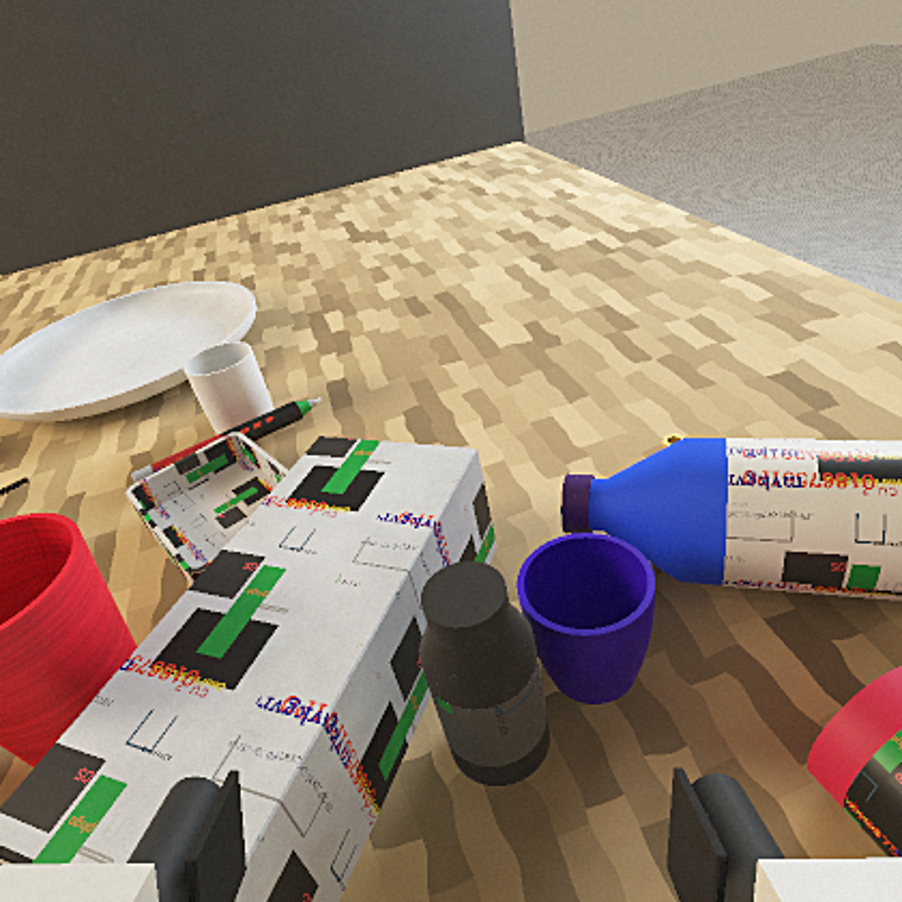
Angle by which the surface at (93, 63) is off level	90 degrees
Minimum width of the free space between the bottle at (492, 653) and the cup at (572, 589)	0.4cm
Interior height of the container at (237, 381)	4.9cm
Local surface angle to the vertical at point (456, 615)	89 degrees
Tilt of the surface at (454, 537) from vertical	0 degrees
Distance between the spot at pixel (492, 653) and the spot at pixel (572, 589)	8.7cm
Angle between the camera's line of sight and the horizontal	35 degrees
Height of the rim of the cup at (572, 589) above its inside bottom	4.8cm
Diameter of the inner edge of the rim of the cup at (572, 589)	4.9cm
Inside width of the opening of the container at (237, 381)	4.9cm
